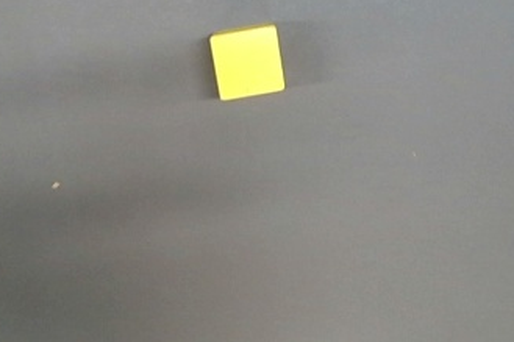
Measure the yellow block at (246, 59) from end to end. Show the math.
Real size ≈ 5.2 cm
Edges: (242, 28), (252, 96)
Size in pixels = √((252 − 242)² + (96 − 28)²) = 69 px
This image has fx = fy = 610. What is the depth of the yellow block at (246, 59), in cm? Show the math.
Depth = focal length × real size ÷ size in pixels = 610 × 5.2 ÷ 69 = 46.0 cm
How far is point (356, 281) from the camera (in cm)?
55.2
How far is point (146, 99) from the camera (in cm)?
50.5
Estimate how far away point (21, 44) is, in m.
0.49
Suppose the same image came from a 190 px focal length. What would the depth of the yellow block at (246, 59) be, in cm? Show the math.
Depth = focal length × real size ÷ size in pixels = 190 × 5.2 ÷ 69 = 14.3 cm
